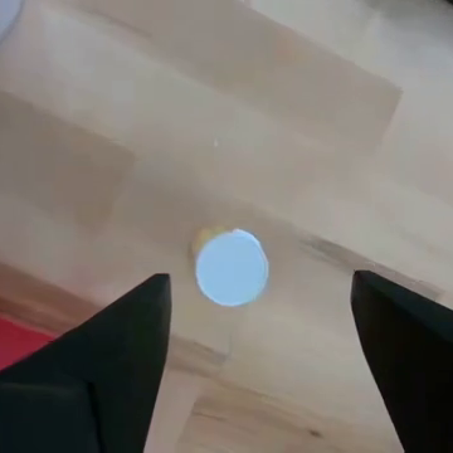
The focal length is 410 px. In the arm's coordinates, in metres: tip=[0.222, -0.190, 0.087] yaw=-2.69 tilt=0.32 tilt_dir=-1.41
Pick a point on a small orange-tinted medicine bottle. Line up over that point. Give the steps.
Small orange-tinted medicine bottle: at (233, 267)
Where the gripper would land: (253, 271)
Gap right in the image ≈ -0.007 m
Gap up in the image ≈ 0.001 m
Image right, in the arm's axes = (cos(yaw), sin(yaw)) = (cos(-2.69), sin(-2.69)) = (-0.900, -0.436)
Image up, in the arm's axes = (-sin(yaw), cos(yaw)) = (0.436, -0.900)
Move = gap right × image right + gap up × image up = -0.007 × (-0.900, -0.436) + 0.001 × (0.436, -0.900) = (0.007, 0.002) m
Target = tip + move = (0.222, -0.190) + (0.007, 0.002) = (0.229, -0.188) m
Length of the move = √(0.007² + 0.002²) = 0.007 m
Lined up to begin with (within 0.02 m)? 0.007 < 0.02, so yes
